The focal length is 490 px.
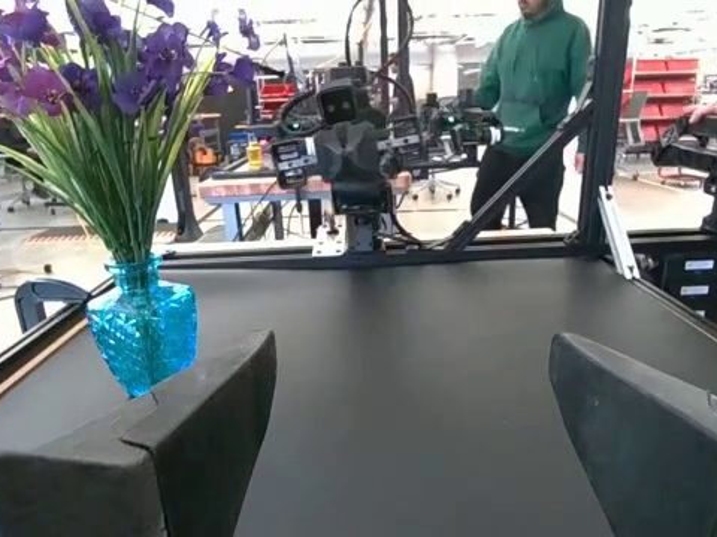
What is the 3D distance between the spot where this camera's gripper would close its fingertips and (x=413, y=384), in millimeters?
345

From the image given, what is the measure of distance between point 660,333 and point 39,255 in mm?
4457

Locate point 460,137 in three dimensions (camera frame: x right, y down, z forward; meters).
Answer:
(0.135, -0.172, 0.634)

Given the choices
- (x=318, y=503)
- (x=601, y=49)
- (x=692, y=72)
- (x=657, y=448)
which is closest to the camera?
(x=657, y=448)

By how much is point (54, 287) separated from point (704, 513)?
72.9cm

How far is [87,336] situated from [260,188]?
135.1 cm

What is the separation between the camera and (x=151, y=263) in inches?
16.63

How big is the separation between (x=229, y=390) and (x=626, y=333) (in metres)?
0.530

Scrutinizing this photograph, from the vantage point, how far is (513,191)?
0.732m

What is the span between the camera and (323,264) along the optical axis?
76.1 centimetres

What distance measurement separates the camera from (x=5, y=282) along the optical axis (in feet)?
11.301

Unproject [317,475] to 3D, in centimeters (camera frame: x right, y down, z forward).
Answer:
(-2.9, 14.6, 34.0)

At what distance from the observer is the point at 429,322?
56.1cm

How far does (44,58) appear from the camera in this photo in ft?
1.072

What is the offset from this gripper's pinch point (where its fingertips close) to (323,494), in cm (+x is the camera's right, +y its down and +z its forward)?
(-3.7, 13.2, 21.4)

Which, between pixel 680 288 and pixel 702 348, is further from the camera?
pixel 680 288

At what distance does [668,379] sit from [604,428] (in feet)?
0.046

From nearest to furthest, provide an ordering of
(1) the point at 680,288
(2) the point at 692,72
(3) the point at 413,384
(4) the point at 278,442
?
(4) the point at 278,442 < (3) the point at 413,384 < (1) the point at 680,288 < (2) the point at 692,72

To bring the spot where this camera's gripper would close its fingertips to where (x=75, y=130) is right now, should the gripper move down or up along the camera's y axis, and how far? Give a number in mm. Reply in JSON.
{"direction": "up", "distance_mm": 116}

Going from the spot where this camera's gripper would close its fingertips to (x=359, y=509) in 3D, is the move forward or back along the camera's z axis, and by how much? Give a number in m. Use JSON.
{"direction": "forward", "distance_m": 0.199}

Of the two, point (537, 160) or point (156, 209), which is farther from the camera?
point (537, 160)

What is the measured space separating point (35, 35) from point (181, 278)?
0.472 meters

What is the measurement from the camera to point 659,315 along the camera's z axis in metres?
0.545

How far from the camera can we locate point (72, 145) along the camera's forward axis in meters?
0.346

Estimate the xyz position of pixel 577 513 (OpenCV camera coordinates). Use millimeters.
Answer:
(136, 152, 292)

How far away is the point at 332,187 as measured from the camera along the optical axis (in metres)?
0.723
